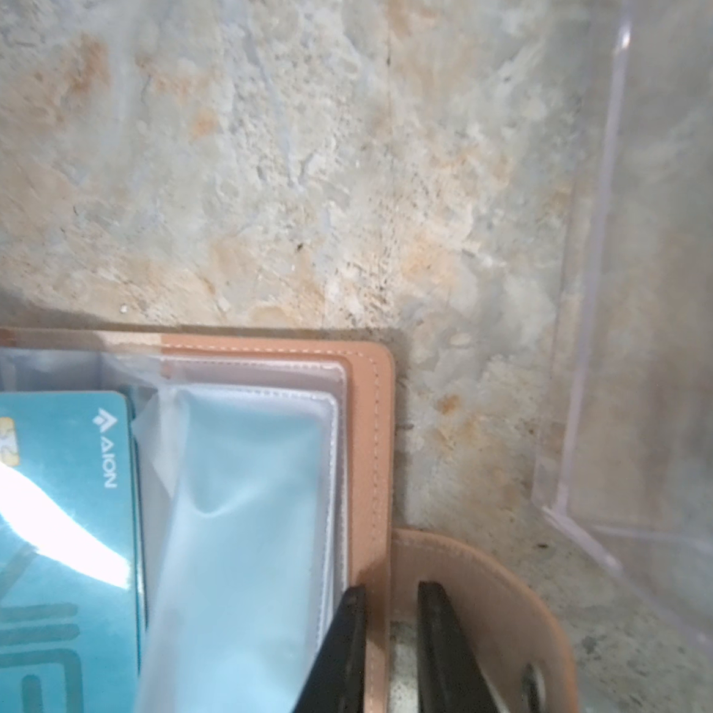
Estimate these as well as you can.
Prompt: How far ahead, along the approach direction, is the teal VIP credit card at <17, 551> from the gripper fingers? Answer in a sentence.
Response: Depth-wise, along the approach, the teal VIP credit card at <17, 551> lies in front of the fingers by 0.7 centimeters.

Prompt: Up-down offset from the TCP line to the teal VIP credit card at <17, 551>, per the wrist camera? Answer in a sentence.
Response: In the tool frame, the up-or-down offset from the tool line to the teal VIP credit card at <17, 551> is 0.6 centimeters up.

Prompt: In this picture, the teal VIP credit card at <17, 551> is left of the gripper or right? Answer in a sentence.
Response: Aligning the TCP with the teal VIP credit card at <17, 551> requires a shift to the left.

